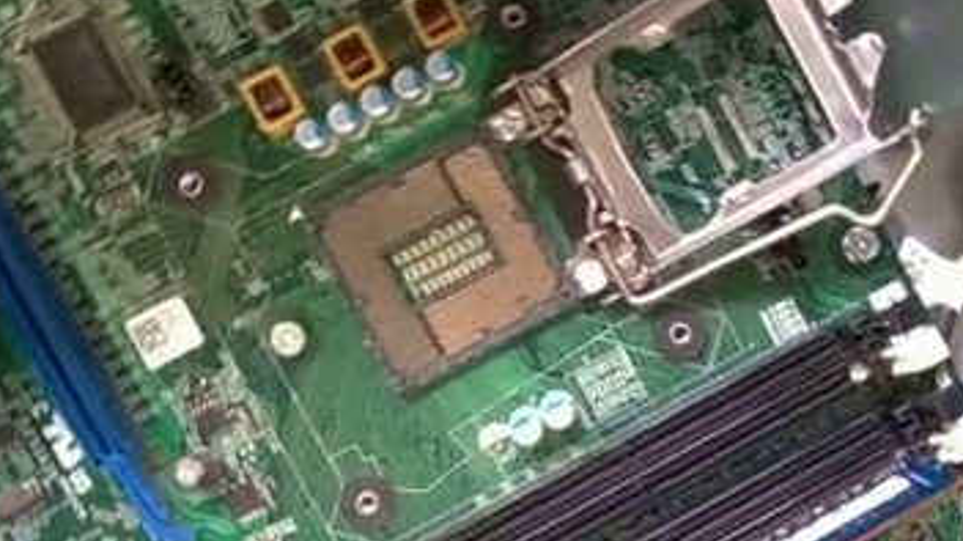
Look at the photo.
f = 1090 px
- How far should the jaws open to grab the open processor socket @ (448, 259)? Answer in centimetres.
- 4 centimetres
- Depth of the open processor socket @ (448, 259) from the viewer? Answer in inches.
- 9 inches
